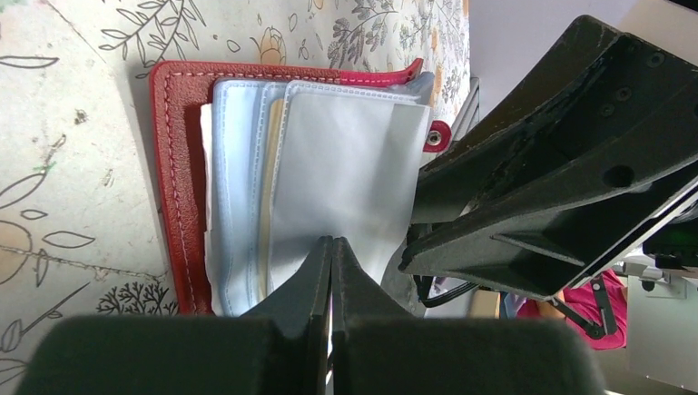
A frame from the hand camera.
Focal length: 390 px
**Distance of the spot at x=386, y=251 relative to the spot at x=325, y=217?
a. 83 mm b. 54 mm c. 23 mm d. 35 mm**
d. 35 mm

**Looking at this photo, what's the depth of the spot at x=299, y=194?
a. 81 mm b. 133 mm c. 49 mm**
b. 133 mm

**Camera distance of the spot at x=437, y=267?
a. 325 mm b. 1490 mm c. 696 mm d. 152 mm**
d. 152 mm

**closer one? the spot at x=435, y=273 / the spot at x=681, y=329
a. the spot at x=681, y=329 b. the spot at x=435, y=273**
b. the spot at x=435, y=273

**distance from camera to the spot at x=325, y=217?
a. 79 mm b. 143 mm**
b. 143 mm

**From where the camera stands, is the spot at x=386, y=251 or the spot at x=91, y=83 closer?
a. the spot at x=386, y=251 b. the spot at x=91, y=83**
b. the spot at x=91, y=83

**How much distance lies between the spot at x=435, y=273 and the spot at x=299, y=194, point to point?
a. 142 mm b. 42 mm c. 63 mm d. 94 mm**
c. 63 mm

